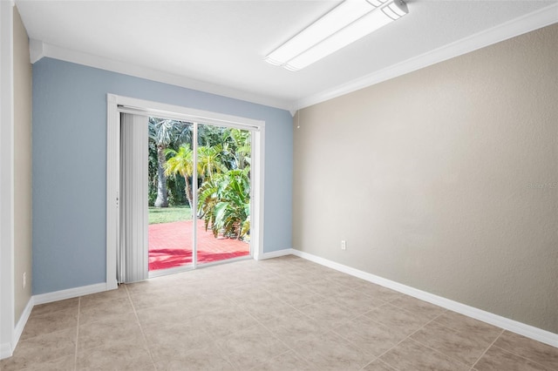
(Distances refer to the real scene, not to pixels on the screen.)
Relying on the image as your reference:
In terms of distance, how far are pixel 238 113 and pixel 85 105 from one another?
6.20 ft

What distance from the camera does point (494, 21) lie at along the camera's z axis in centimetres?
226

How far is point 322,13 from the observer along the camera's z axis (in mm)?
2164

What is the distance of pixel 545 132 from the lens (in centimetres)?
215

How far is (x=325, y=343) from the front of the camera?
2.08 meters

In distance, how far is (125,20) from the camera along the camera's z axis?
2283 millimetres

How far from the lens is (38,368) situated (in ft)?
5.76

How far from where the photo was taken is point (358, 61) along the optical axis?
2994 millimetres

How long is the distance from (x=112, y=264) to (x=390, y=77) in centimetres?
390

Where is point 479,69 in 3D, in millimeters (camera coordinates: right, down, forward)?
(1872, -1089, 2510)

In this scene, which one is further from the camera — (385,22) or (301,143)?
(301,143)

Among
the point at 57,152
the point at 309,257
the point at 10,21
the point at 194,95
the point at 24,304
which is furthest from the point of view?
the point at 309,257

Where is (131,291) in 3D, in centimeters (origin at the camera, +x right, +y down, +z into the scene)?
(-167, 119, 303)

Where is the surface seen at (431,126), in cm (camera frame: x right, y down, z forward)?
(162, -63, 286)

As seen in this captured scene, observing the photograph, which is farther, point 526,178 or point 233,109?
point 233,109

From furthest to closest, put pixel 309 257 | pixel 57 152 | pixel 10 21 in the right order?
pixel 309 257, pixel 57 152, pixel 10 21

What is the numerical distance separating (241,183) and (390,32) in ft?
11.2

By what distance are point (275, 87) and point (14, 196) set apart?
3066 millimetres

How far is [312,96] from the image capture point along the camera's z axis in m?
4.23

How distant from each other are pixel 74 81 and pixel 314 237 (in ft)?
11.9

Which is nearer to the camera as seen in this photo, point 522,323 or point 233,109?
point 522,323

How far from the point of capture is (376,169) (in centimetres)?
340

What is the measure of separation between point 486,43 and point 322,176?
2.40 metres
